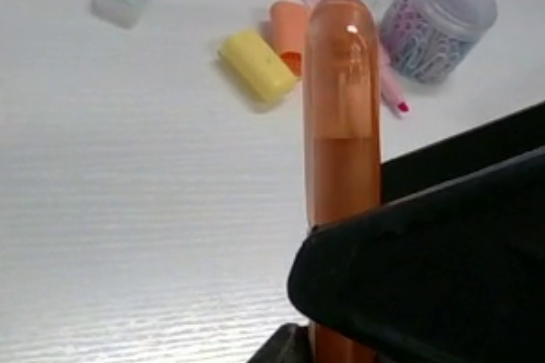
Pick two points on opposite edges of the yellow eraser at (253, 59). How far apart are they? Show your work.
Physical size ≈ 4.2 cm
Endpoints: (231, 36), (286, 94)
Apparent size = √((286 - 231)² + (94 - 36)²) = 80 px
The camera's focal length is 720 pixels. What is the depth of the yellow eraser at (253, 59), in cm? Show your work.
Distance = focal length × physical size / apparent size = 720 × 4.2 / 80 = 37.8 cm
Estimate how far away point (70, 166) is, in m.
0.315
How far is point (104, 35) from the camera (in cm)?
35.6
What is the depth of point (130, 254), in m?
0.310
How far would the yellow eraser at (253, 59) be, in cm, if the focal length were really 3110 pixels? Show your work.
Distance = focal length × physical size / apparent size = 3110 × 4.2 / 80 = 163.3 cm
